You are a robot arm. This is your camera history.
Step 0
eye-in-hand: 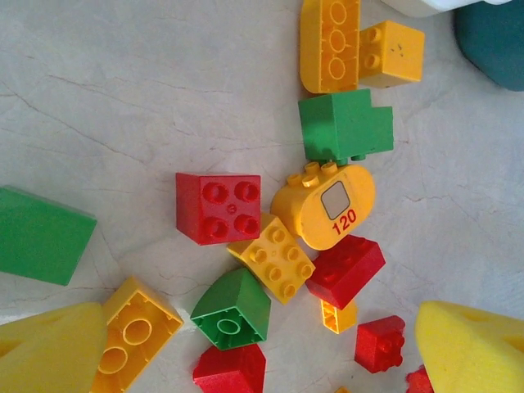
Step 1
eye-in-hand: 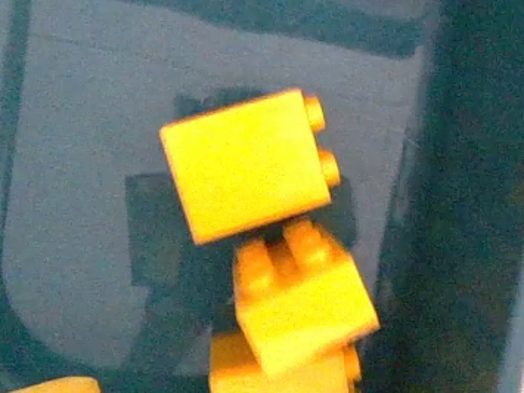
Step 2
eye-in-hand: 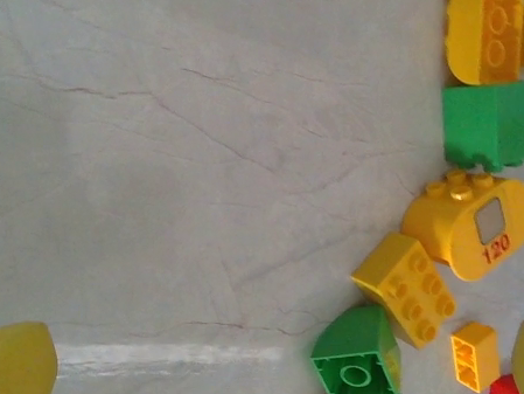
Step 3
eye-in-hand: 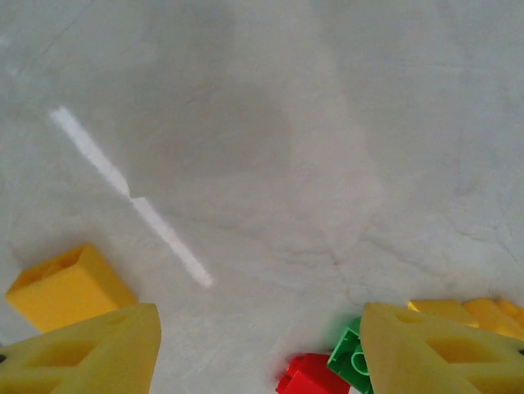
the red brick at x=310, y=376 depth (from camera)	17.2 cm
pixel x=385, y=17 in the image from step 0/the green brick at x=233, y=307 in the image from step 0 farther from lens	pixel x=385, y=17 in the image from step 0
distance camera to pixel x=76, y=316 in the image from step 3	12.6 cm
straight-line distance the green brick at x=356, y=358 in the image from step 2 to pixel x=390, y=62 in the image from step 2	13.8 cm
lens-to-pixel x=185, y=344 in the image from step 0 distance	18.7 cm
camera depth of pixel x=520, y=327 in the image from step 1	13.3 cm
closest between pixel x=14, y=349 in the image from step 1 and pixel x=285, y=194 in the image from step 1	pixel x=285, y=194 in the image from step 1
